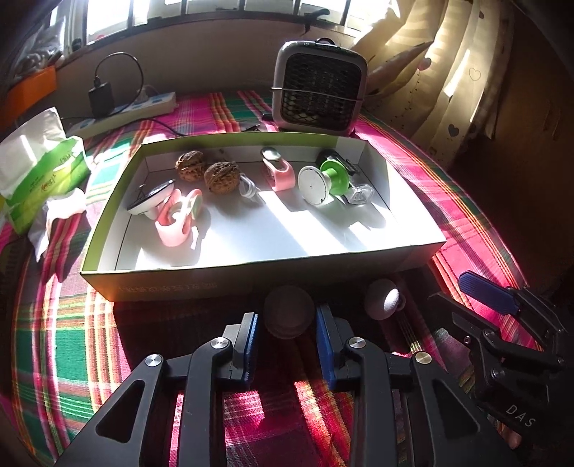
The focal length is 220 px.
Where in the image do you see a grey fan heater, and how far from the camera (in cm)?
(319, 92), 22.3 cm

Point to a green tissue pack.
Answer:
[38,169]

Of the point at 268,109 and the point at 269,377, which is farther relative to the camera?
the point at 268,109

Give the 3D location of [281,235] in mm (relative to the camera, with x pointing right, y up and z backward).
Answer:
(-4, 6, -160)

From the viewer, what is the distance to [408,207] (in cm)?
17.0

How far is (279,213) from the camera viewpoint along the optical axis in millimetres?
173

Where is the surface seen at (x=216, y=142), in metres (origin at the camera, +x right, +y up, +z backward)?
(-0.066, 0.095, -0.183)

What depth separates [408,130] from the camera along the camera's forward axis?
22.66 inches

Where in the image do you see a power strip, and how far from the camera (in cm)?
(132, 109), 26.5 cm

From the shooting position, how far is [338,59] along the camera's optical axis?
18.7cm

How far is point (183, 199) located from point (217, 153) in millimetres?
65

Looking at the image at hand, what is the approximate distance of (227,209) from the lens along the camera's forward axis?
0.169 meters

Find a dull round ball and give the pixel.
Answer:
[288,309]

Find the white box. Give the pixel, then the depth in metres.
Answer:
(250,283), 0.116 metres

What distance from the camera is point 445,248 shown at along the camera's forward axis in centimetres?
18.0

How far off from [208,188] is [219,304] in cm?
10.6

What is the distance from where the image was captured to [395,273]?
15.5 cm

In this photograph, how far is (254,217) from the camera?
0.167m

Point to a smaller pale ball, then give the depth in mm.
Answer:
(382,304), 116 mm

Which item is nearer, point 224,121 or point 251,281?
point 251,281

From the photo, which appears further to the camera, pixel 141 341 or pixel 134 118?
pixel 134 118

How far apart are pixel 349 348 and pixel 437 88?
781 mm

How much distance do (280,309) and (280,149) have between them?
0.526 ft
